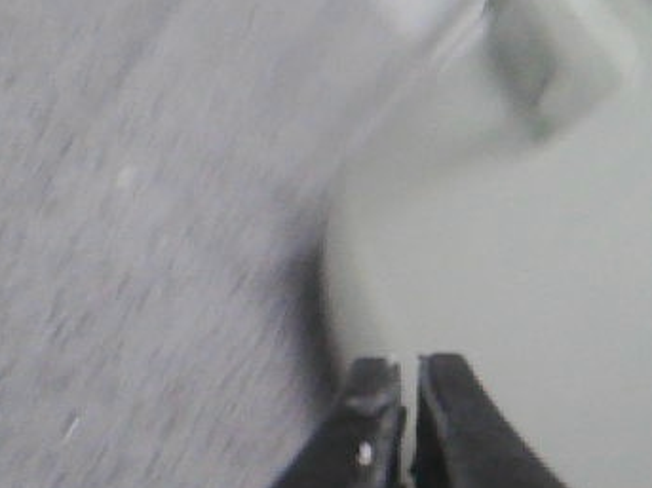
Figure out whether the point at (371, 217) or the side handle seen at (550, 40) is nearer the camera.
side handle seen at (550, 40)

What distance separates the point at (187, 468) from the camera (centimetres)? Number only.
22.1

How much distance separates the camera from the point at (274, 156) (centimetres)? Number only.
36.9

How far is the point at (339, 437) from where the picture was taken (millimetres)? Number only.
92

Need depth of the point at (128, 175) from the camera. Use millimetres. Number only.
288

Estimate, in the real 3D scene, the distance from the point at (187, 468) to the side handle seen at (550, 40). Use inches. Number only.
5.1

